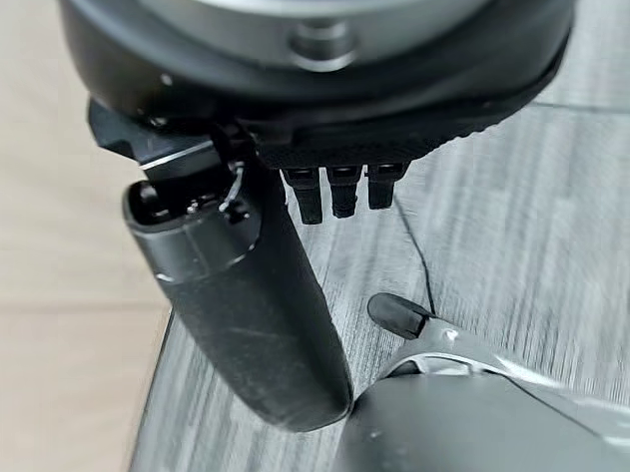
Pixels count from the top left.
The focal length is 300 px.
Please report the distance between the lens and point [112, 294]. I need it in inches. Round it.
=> Estimated at 22 in.
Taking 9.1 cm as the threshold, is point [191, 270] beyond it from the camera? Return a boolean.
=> false
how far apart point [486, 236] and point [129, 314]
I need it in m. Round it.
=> approx 0.71 m
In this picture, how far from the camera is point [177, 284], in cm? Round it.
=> About 7 cm from the camera.
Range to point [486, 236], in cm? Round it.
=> The camera is 57 cm from point [486, 236].
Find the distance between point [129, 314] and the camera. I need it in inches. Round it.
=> Its depth is about 24 in.
